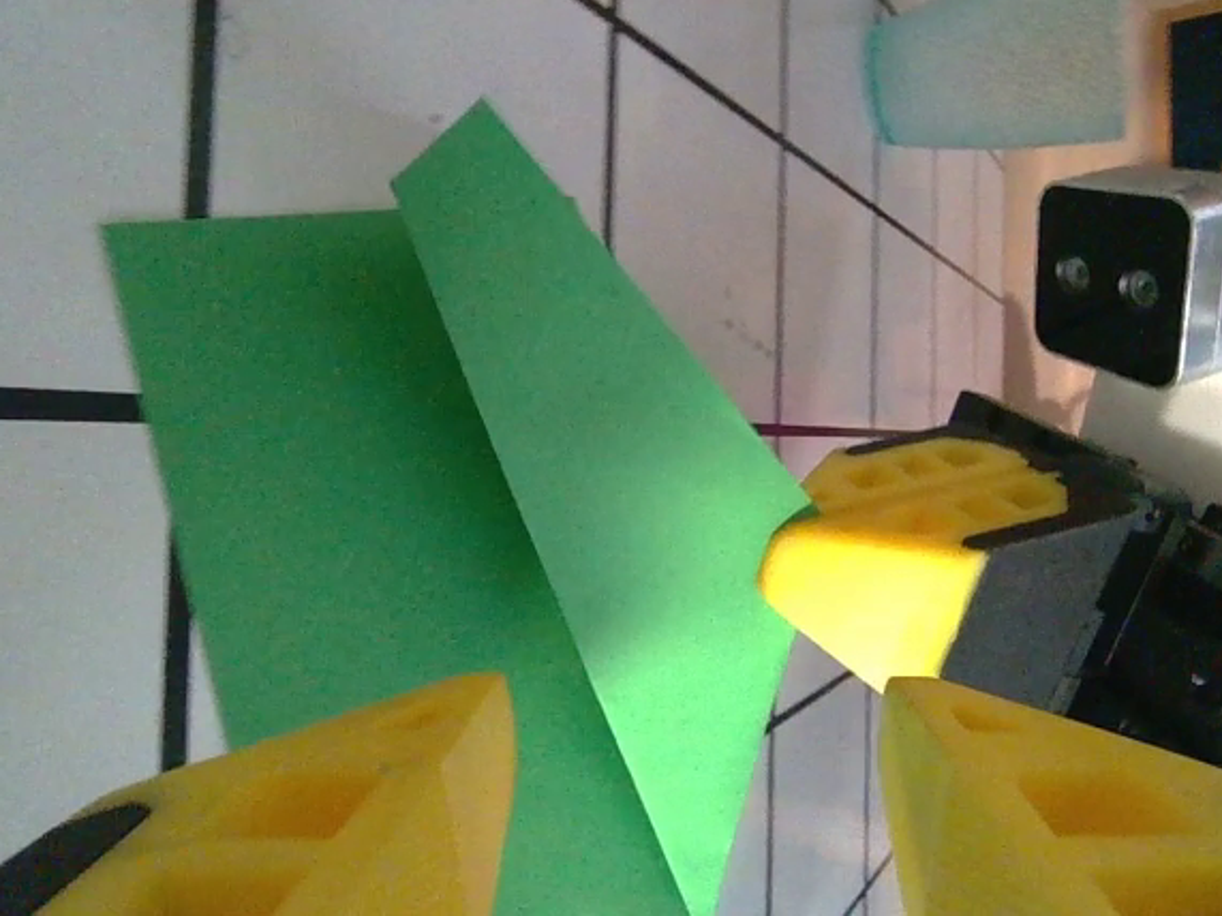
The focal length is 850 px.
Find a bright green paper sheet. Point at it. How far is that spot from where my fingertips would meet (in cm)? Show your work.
Where the fingertips would meet: at (693, 715), depth ~ 9.4 cm
Bright green paper sheet: at (364, 568), depth ~ 14.4 cm
Forward = object depth - fingertip depth = 14.4 - 9.4 = 5.0 cm
Right of the fingertips ~ -5.5 cm
Down from the fingertips ~ -0.7 cm
Straight-line distance = sqrt(forward**2 + right**2 + down**2) = sqrt(5.0**2 + (-5.5)**2 + (-0.7)**2) = 7.5 cm
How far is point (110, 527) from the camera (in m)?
0.112
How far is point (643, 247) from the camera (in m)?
0.220
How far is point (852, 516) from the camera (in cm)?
16.2
